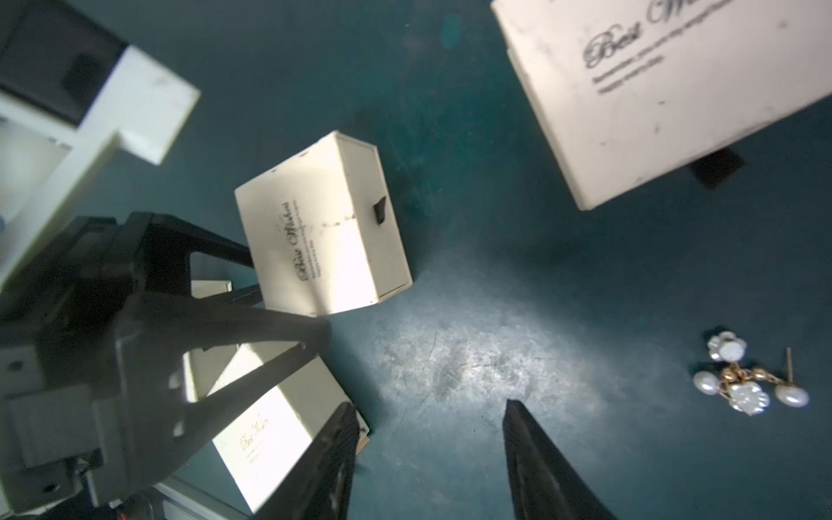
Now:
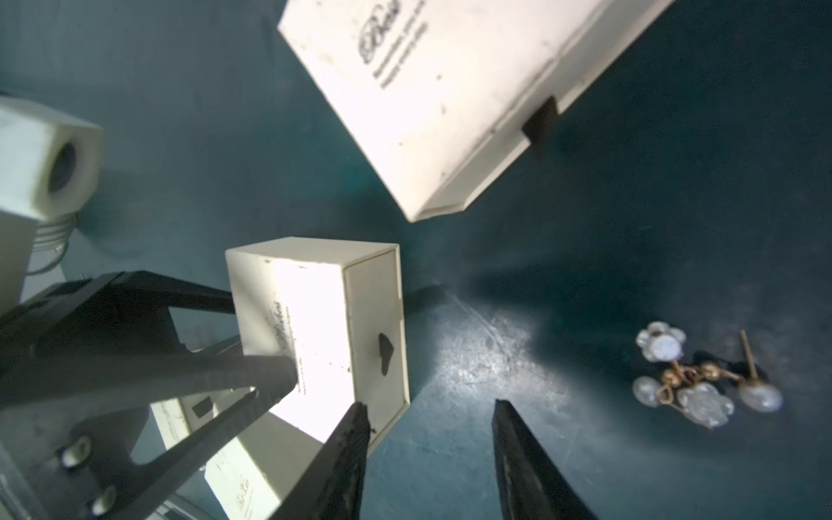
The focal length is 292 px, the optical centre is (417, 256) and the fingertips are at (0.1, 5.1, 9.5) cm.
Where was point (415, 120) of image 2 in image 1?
[625, 129]
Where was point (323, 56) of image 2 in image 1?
[542, 46]
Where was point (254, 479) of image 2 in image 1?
[279, 419]
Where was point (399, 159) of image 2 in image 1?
[597, 155]
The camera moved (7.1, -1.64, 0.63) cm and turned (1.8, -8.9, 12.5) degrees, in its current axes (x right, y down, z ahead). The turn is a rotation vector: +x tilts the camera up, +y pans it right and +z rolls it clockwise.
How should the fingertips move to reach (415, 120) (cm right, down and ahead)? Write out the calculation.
In image 1: (625, 129)
Lens distortion: small
With the camera's turn undone = (625, 129) rotated by (-1.8, 8.9, -12.5) degrees = (660, 73)
Shift in x = 660 - 415 = 245 px
Pixels from centre = 660 - 417 = 243 px
Depth = (focal length * move right - pixels from centre * move ahead) / shift = (292 * 7.1 - 243 * 0.63) / 245 = (2073.2 - 153.09) / 245 = 1920.11 / 245 = 7.8 cm
Right of the camera: about 0.0 cm
Down from the camera: about -3.4 cm
Offset = (right, down, depth) - fingertips = (0.0, -3.4, 7.8) - (0.1, 5.1, 9.5) = (-0.1, -8.5, -1.7) cm
Is that point where the fingertips would close? no
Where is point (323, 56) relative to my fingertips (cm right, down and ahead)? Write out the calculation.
In image 1: (542, 46)
Lens distortion: small
With the camera's turn undone = (542, 46) rotated by (-1.8, 8.9, -12.5) degrees = (544, 18)
Shift in x = 544 - 323 = 221 px
Pixels from centre = 544 - 417 = 127 px
Depth = (focal length * move right - pixels from centre * move ahead) / shift = (292 * 7.1 - 127 * 0.63) / 221 = (2073.2 - 80.01) / 221 = 1993.19 / 221 = 9.0 cm
Right of the camera: about -2.9 cm
Down from the camera: about -5.8 cm
Offset = (right, down, depth) - fingertips = (-2.9, -5.8, 9.0) - (0.1, 5.1, 9.5) = (-3.0, -10.9, -0.5) cm
Is that point where the fingertips would close? no
